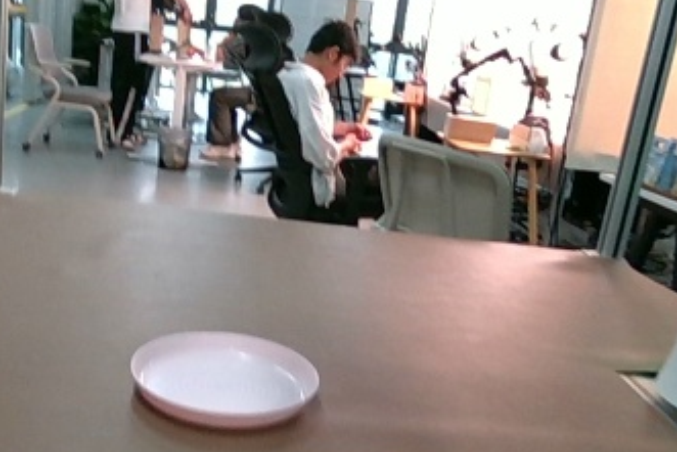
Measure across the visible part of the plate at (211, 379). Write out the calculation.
True span ≈ 18.0 cm
Edges: (136, 380), (318, 380)
Span in pixels = 318 - 136 = 182 px
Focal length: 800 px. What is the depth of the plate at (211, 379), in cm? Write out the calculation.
Distance from the camera = focal length × true span / span in pixels = 800 × 18.0 / 182 = 79.1 cm
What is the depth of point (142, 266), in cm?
116.2
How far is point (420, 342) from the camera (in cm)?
100.4
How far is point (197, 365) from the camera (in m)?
0.824
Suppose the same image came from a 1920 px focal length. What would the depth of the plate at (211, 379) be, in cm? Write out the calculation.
Distance from the camera = focal length × true span / span in pixels = 1920 × 18.0 / 182 = 189.9 cm
